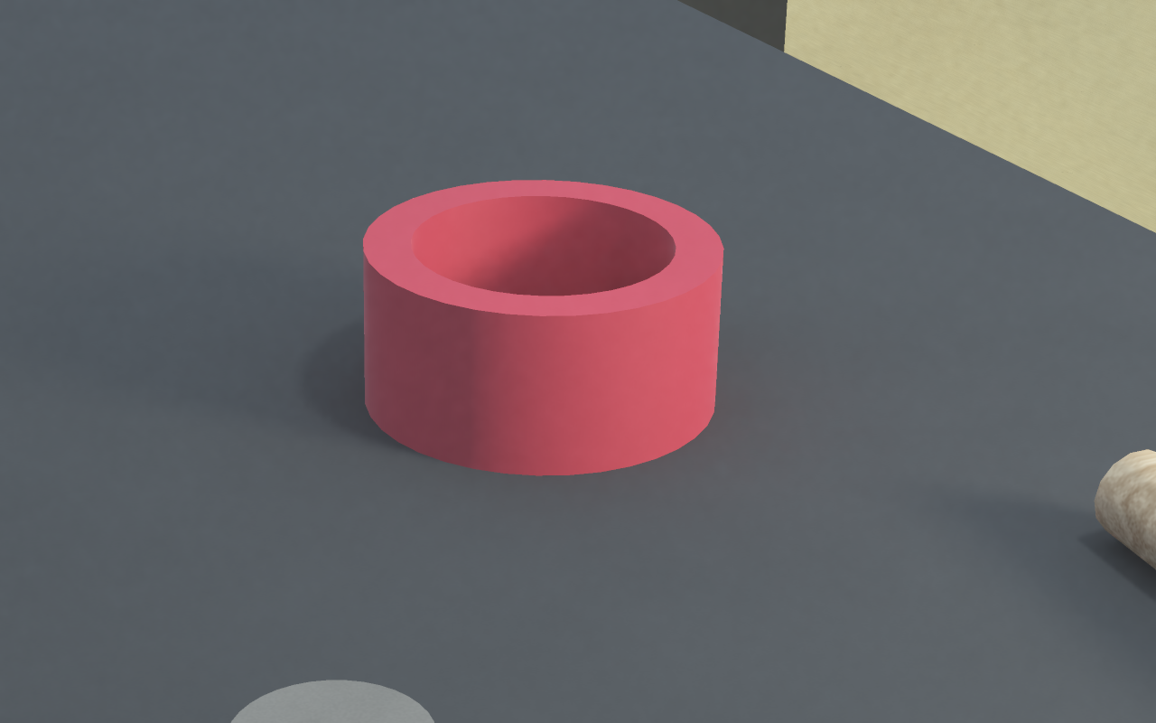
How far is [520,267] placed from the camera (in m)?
0.75

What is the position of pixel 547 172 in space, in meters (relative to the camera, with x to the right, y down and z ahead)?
(-0.011, -0.069, 0.893)

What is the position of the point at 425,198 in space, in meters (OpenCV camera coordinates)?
(-0.045, -0.049, 0.733)

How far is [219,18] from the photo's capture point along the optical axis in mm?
1054

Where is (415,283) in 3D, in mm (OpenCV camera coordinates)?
(-45, -21, 674)

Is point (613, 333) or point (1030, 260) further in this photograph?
point (1030, 260)

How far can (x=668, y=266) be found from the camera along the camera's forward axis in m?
0.69

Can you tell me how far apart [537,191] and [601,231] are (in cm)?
2.3

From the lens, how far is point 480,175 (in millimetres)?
888

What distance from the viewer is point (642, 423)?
0.68 metres

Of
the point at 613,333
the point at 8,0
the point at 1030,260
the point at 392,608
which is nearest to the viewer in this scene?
the point at 392,608

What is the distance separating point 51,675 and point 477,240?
8.49 inches

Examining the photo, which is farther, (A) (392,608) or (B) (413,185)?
(B) (413,185)

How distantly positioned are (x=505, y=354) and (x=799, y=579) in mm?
102

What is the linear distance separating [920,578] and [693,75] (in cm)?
41.1

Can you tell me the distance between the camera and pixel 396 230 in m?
0.71

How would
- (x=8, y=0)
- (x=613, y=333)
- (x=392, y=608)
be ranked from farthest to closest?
1. (x=8, y=0)
2. (x=613, y=333)
3. (x=392, y=608)

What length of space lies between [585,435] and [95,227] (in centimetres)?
24.0

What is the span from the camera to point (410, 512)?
65.4 cm

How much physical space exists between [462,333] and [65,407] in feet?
0.41

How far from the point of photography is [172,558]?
2.064 feet

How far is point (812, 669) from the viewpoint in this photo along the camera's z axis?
589mm
